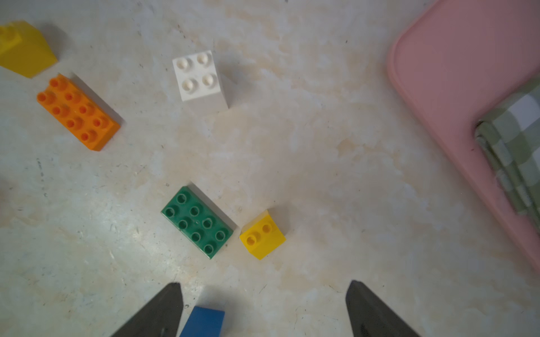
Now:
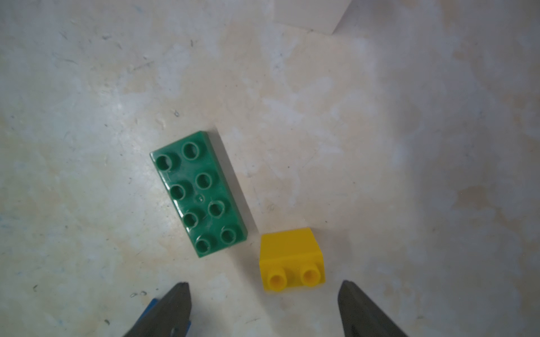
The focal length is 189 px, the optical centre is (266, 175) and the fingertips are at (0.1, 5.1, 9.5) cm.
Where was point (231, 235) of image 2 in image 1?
[221, 234]
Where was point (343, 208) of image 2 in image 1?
[279, 188]
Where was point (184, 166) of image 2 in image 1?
[181, 209]
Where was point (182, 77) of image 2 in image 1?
[164, 165]
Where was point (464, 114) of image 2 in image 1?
[314, 109]
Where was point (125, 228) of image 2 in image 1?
[161, 266]
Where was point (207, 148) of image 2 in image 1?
[190, 193]
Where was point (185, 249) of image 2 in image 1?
[201, 261]
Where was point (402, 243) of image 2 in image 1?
[323, 191]
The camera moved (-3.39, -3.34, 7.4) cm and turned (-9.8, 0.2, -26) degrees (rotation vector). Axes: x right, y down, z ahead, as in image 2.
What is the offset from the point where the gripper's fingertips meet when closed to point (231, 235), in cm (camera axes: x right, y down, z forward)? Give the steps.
In image 1: (221, 234)
Lens distortion: small
With the camera's turn undone = (221, 234) rotated by (9.8, -0.2, 26) degrees = (208, 176)
Disparity in y = 176 - 235 = -59 px
Pixels from centre = 176 - 175 = 1 px
Depth = (focal length * move down - pixels from centre * move ahead) / disparity = (189 * (-3.34) - 1 * 7.4) / (-59) = (-631.26 - 7.4) / (-59) = -638.66 / (-59) = 10.8 cm
Right of the camera ~ -2.0 cm
Down from the camera ~ 3.2 cm
From the fingertips = (right, down, depth) - fingertips = (-2.0, 3.2, 10.8) - (0.1, 5.1, 9.5) = (-2.1, -1.9, 1.3) cm
Between the fingers? no
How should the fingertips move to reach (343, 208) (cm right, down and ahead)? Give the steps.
In image 1: (279, 188)
Lens distortion: small
With the camera's turn undone = (279, 188) rotated by (9.8, -0.2, 26) degrees = (279, 161)
Disparity in x = 279 - 343 = -64 px
Pixels from centre = 279 - 266 = 13 px
Depth = (focal length * move right - pixels from centre * move ahead) / disparity = (189 * (-3.39) - 13 * 7.4) / (-64) = (-640.71 - 96.2) / (-64) = -736.91 / (-64) = 11.5 cm
Right of the camera ~ 4.7 cm
Down from the camera ~ 1.8 cm
From the fingertips = (right, down, depth) - fingertips = (4.7, 1.8, 11.5) - (0.1, 5.1, 9.5) = (4.6, -3.3, 2.0) cm
Between the fingers? no
